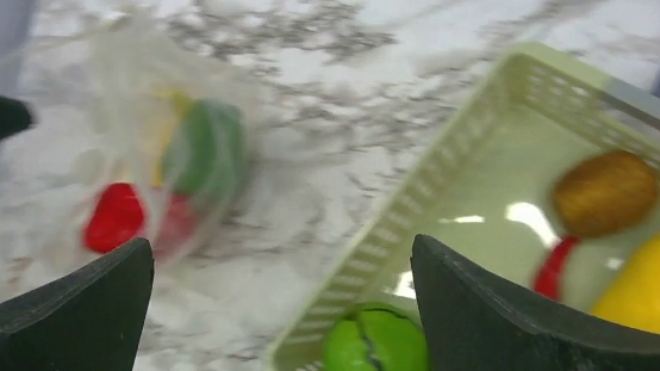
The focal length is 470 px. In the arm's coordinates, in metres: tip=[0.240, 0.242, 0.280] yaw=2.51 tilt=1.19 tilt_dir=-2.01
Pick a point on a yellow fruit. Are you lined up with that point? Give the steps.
Yellow fruit: pixel (639, 301)
Spot straight below the gripper: (435, 288)
Offset right in the image ≈ 0.129 m
Offset up in the image ≈ -0.015 m
Image right, in the arm's axes = (cos(yaw), sin(yaw)) = (cos(2.51), sin(2.51)) = (-0.807, 0.590)
Image up, in the arm's axes = (-sin(yaw), cos(yaw)) = (-0.590, -0.807)
Move = offset right × image right + offset up × image up = 0.129 × (-0.807, 0.590) + (-0.015) × (-0.590, -0.807) = (-0.095, 0.088) m
Target = tip + move = (0.240, 0.242) + (-0.095, 0.088) = (0.145, 0.330) m
Distance to move = √((-0.095)² + 0.088²) = 0.129 m
Lined up (within 0.02 m)? 0.129 ≥ 0.02, so no
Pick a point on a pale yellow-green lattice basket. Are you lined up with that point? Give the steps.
Pale yellow-green lattice basket: pixel (475, 193)
Spot straight below the gripper: (435, 288)
Offset right in the image ≈ 0.039 m
Offset up in the image ≈ 0.073 m
Image right, in the arm's axes = (cos(yaw), sin(yaw)) = (cos(2.51), sin(2.51)) = (-0.807, 0.590)
Image up, in the arm's axes = (-sin(yaw), cos(yaw)) = (-0.590, -0.807)
Move = offset right × image right + offset up × image up = 0.039 × (-0.807, 0.590) + 0.073 × (-0.590, -0.807) = (-0.075, -0.036) m
Target = tip + move = (0.240, 0.242) + (-0.075, -0.036) = (0.165, 0.206) m
Distance to move = √((-0.075)² + (-0.036)²) = 0.083 m
Lined up (within 0.02 m)? 0.083 ≥ 0.02, so no
